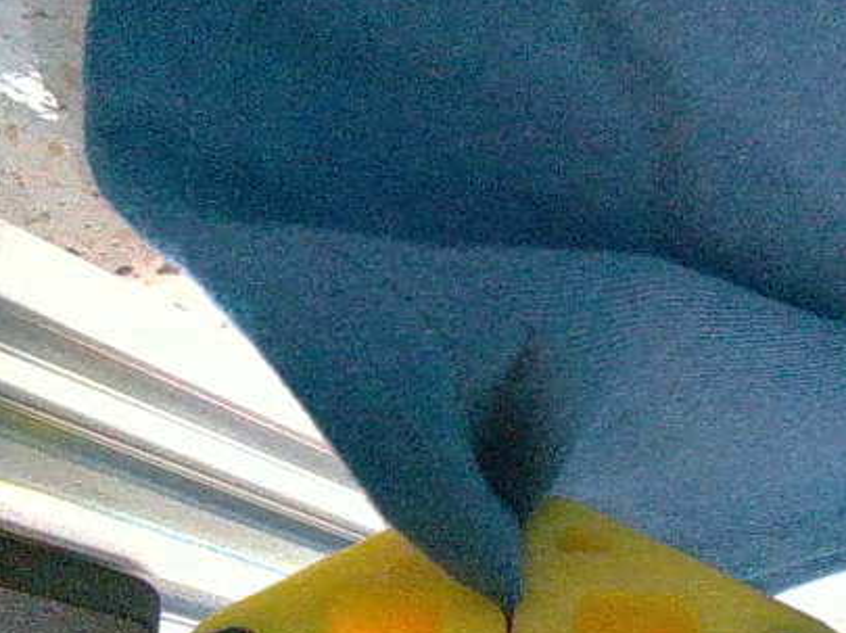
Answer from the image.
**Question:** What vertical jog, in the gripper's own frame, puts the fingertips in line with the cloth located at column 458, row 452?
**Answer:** The cloth located at column 458, row 452 is 0.5 inches up.

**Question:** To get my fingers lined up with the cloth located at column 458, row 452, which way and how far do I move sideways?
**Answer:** I'd say 0.2 inches to the left.

